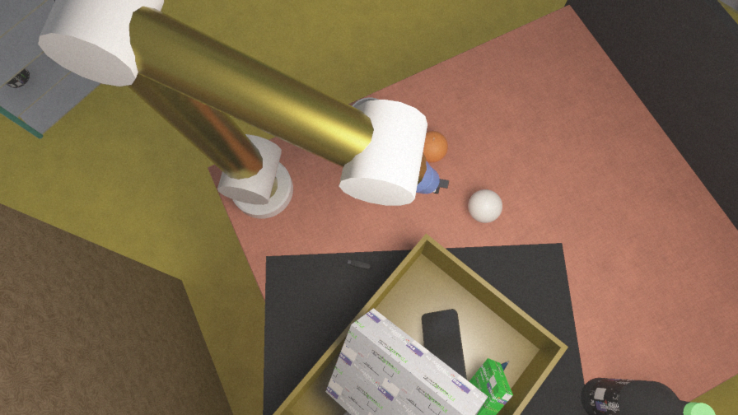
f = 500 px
the phone at (444, 338) z-depth - 922 millimetres
the box at (492, 387) z-depth - 824 millimetres
the spot at pixel (120, 219) z-depth - 1744 millimetres
